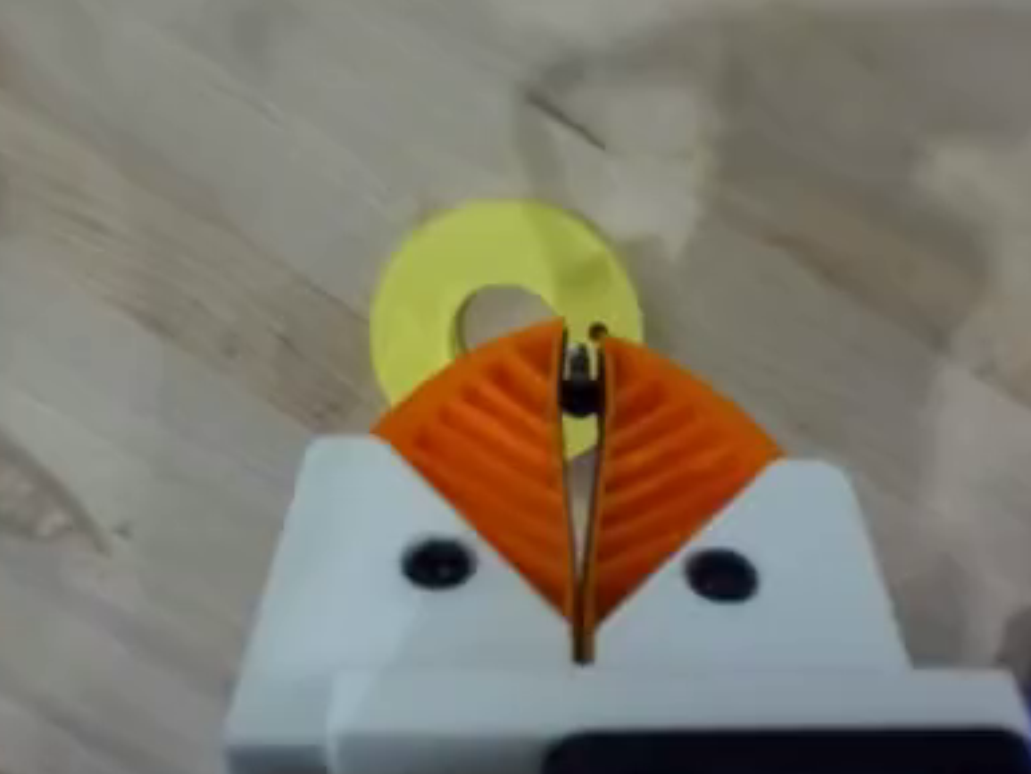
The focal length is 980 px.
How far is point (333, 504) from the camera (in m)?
0.145
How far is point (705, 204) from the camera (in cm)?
31.2
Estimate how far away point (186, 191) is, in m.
0.327
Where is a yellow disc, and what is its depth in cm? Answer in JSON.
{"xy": [502, 242], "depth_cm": 30.5}
